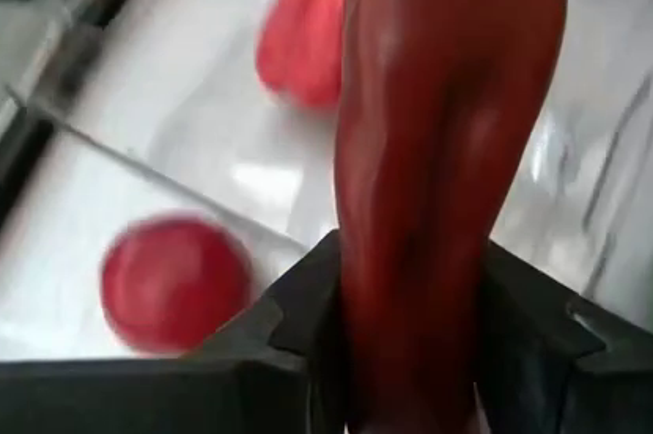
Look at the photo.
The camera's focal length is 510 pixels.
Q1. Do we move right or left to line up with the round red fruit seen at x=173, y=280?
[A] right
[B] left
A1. [B] left

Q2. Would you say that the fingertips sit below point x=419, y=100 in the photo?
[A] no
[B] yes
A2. [B] yes

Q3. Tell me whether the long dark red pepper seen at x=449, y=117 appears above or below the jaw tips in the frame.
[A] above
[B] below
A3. [A] above

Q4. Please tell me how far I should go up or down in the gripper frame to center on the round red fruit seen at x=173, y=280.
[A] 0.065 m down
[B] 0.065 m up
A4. [A] 0.065 m down

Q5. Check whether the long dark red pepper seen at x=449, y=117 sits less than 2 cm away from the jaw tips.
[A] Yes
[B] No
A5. [B] No

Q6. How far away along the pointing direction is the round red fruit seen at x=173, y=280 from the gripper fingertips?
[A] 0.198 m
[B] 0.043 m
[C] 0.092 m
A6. [C] 0.092 m

